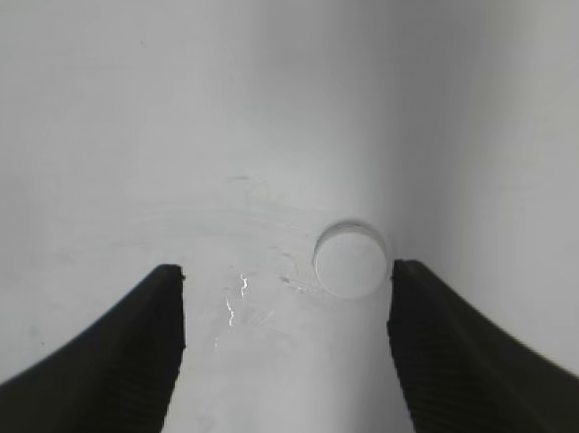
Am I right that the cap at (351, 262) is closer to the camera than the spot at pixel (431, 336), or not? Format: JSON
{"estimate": false}
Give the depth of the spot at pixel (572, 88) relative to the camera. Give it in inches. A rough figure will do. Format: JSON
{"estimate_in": 9}
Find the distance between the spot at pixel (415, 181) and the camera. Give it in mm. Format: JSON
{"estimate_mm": 244}
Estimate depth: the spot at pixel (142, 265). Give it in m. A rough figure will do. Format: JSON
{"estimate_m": 0.27}
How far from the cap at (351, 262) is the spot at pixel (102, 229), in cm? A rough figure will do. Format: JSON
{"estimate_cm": 14}
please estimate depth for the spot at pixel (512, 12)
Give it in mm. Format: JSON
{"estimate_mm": 217}
